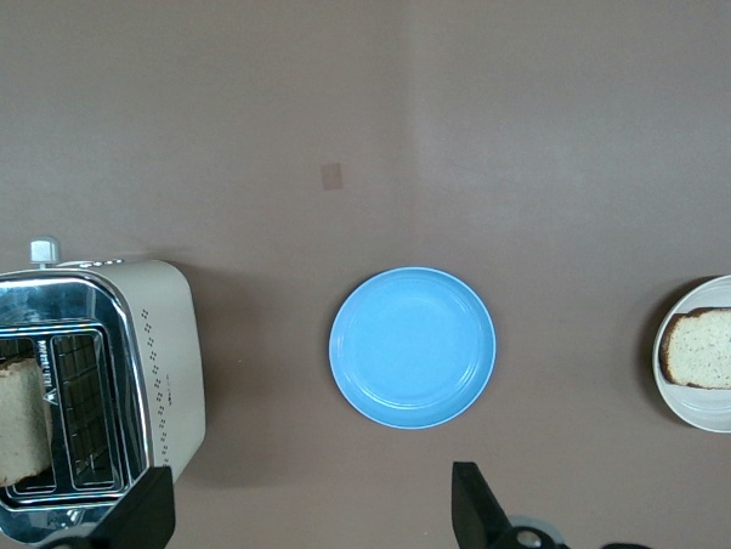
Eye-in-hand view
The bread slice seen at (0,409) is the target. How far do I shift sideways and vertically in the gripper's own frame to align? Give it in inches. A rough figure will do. Go 11 in left and 2 in down.
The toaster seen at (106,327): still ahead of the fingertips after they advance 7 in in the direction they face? yep
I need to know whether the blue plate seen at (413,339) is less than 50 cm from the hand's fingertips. yep
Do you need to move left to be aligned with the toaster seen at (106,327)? yep
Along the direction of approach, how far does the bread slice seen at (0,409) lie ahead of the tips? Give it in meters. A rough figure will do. 0.21 m.
